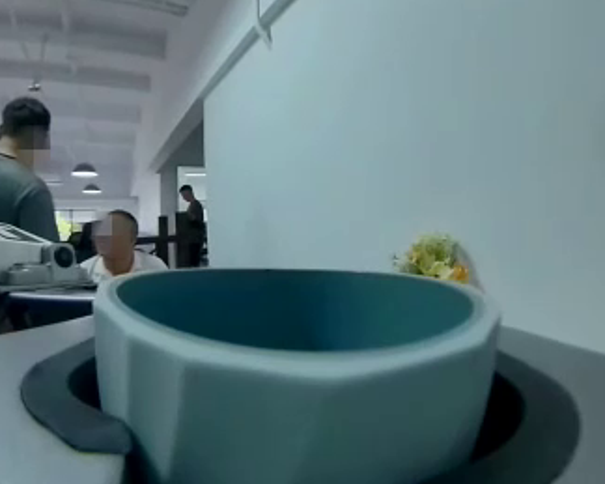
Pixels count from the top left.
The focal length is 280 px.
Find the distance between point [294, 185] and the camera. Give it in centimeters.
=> 113.1 cm, roughly.
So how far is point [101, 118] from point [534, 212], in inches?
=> About 233.4 in apart.
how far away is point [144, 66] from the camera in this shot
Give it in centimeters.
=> Point [144, 66] sits about 347.4 cm away.
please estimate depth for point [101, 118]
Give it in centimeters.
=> It's roughly 414.0 cm from the lens.
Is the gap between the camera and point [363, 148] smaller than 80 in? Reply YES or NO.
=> YES
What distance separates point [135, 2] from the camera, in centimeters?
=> 179.6 cm or so.
